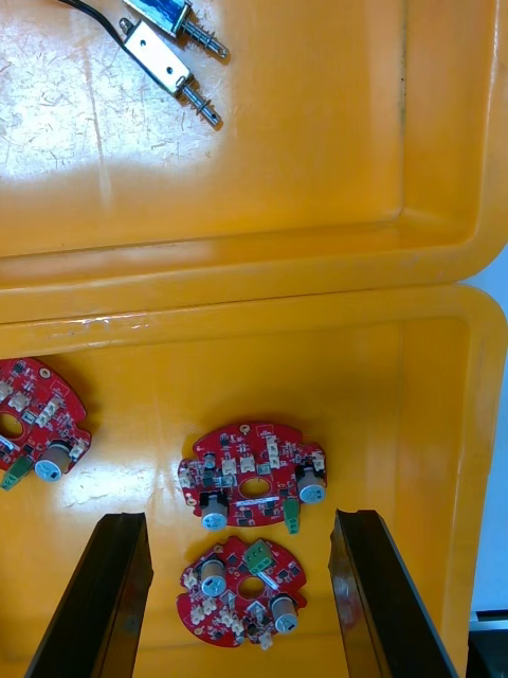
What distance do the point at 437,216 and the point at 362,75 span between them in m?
0.079

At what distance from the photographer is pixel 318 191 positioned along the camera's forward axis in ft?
0.707

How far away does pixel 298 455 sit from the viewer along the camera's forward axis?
0.254 metres

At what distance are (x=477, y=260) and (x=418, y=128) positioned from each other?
7.5cm

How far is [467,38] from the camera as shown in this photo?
0.153m

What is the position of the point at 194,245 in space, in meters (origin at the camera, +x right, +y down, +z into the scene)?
(-0.026, -0.043, 0.213)

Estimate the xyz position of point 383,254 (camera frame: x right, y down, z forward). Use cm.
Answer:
(5.5, -2.9, 16.3)

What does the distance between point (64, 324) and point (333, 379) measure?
0.153 m

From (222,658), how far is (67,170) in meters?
0.361

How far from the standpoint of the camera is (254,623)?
11.96 inches

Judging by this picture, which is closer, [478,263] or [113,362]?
[478,263]

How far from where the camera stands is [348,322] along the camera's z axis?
172mm

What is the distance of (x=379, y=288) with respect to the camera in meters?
0.167

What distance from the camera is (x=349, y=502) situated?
0.279 meters

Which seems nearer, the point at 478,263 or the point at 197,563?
the point at 478,263

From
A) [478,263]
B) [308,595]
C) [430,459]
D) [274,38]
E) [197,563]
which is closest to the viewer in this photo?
[478,263]

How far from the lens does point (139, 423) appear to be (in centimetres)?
25.6

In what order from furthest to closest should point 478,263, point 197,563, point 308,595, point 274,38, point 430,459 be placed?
point 308,595
point 197,563
point 430,459
point 274,38
point 478,263

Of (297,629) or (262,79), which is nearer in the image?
(262,79)

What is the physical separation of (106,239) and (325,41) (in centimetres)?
14.5

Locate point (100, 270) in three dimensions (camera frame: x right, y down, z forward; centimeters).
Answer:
(-6.2, -2.5, 17.9)

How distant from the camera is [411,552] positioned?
0.263m

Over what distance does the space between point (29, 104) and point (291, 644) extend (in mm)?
403
